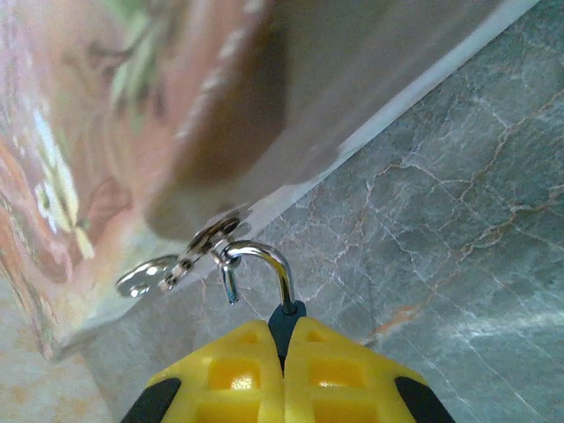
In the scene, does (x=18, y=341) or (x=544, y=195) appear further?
(x=18, y=341)

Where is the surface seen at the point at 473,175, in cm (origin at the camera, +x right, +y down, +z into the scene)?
(5.4, -0.9, 9.9)

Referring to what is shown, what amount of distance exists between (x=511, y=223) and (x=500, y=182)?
0.012 metres

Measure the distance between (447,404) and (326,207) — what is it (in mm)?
86

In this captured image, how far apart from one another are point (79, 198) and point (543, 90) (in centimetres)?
10.9

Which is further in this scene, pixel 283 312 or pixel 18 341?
pixel 18 341

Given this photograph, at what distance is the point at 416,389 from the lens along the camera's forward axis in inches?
2.34

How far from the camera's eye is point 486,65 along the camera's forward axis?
8.9cm

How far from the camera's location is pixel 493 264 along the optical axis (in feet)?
0.336

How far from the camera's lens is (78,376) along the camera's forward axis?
590mm

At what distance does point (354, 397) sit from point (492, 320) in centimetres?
7.4

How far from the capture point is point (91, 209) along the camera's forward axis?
6.9 centimetres

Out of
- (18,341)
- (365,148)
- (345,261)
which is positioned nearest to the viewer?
(365,148)

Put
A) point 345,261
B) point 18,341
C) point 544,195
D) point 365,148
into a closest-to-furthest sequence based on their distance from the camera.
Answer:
1. point 544,195
2. point 365,148
3. point 345,261
4. point 18,341

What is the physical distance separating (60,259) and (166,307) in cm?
18.9

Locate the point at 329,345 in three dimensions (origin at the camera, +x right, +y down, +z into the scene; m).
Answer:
(0.009, 0.029, 0.073)

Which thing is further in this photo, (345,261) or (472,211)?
(345,261)

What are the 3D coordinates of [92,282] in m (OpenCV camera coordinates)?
(-0.046, 0.018, 0.082)

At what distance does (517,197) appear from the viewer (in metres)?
0.093

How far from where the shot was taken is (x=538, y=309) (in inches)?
3.86

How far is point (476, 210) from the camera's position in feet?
0.331

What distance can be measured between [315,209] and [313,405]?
91 mm

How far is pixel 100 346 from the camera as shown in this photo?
43.4 cm
